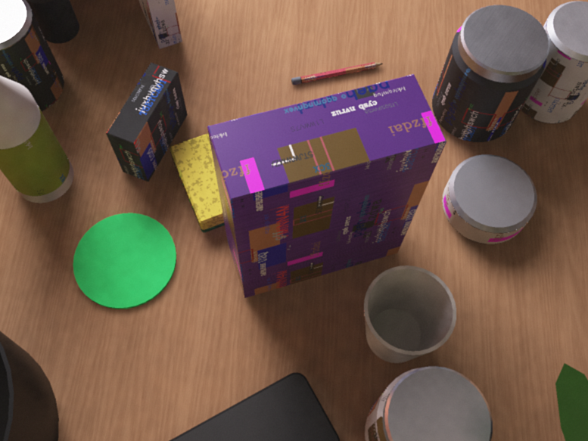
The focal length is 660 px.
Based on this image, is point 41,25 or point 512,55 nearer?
point 512,55

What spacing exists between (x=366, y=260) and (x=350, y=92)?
209 mm

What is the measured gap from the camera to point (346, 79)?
0.724m

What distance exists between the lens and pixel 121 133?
60.2 centimetres

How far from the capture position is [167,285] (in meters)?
0.620

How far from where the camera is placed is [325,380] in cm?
58.6

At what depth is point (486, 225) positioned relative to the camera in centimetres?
61.5

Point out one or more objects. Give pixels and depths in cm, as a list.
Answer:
- coaster [125,261]: 62.5 cm
- pencil [334,72]: 71.9 cm
- cup [408,313]: 60.9 cm
- jar [490,72]: 59.3 cm

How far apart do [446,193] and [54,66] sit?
0.418 m

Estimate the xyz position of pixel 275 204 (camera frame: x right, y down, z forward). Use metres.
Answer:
(-0.013, -0.011, 0.457)

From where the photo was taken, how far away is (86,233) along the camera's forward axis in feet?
2.087

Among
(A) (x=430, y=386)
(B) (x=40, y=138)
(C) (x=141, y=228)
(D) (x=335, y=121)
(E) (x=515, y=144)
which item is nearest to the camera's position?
(D) (x=335, y=121)

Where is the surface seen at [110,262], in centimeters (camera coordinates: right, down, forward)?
(-17.4, 4.0, 62.4)

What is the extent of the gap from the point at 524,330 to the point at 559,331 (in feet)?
0.106

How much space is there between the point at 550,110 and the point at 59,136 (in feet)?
1.674

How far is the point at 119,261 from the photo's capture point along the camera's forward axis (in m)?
0.625

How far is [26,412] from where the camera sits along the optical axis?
485 millimetres

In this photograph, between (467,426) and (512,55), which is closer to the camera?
(467,426)
